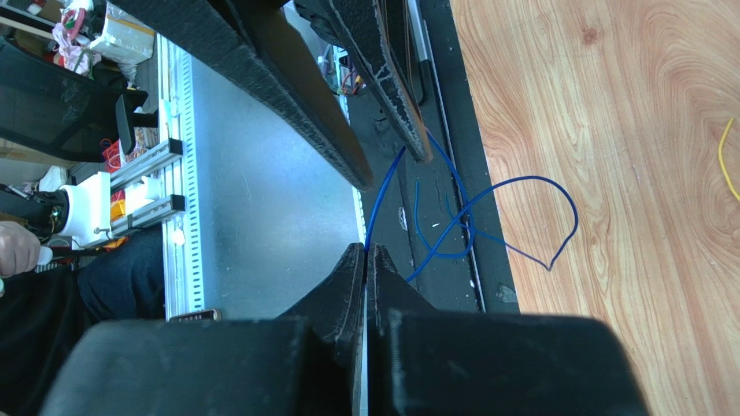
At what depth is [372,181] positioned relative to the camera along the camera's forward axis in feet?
0.457

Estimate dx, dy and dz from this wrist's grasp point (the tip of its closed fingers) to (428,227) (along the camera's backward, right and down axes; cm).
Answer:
(-26.0, 7.0, 0.6)

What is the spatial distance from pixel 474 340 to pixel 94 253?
4.222 feet

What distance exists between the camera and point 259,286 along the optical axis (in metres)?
0.554

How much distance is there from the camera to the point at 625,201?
31.1 cm

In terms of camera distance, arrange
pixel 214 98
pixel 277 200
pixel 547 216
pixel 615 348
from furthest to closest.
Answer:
1. pixel 214 98
2. pixel 277 200
3. pixel 547 216
4. pixel 615 348

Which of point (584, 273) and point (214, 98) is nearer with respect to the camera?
point (584, 273)

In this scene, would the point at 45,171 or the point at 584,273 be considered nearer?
the point at 584,273

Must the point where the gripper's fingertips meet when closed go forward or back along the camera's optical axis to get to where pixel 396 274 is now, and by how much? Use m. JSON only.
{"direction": "back", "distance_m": 0.045}

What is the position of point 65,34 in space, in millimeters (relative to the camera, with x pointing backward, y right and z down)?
(-2492, -2027, -1160)

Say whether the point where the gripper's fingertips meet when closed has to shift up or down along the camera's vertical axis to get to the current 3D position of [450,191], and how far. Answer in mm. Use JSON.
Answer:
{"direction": "up", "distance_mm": 33}

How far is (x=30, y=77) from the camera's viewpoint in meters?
1.427

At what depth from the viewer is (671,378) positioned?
0.934 ft

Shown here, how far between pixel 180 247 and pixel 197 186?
12.0 cm

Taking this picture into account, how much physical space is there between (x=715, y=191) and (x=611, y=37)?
0.505 ft

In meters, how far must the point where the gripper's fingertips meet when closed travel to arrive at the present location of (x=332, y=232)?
0.338

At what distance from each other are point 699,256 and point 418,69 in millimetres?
313

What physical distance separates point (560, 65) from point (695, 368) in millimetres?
273

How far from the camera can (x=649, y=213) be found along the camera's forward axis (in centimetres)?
30.1

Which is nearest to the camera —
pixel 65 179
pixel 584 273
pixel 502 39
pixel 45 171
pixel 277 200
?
pixel 584 273

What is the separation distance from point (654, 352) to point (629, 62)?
0.241m

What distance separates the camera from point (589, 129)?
331mm

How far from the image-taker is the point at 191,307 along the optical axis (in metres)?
0.646

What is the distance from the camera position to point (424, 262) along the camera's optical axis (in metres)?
0.407

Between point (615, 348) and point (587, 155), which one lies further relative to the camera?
point (587, 155)

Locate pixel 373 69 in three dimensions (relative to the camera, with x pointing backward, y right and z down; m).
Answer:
(-0.106, 0.002, -0.039)

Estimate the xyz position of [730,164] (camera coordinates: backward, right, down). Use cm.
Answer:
(-27.6, 27.3, -3.2)
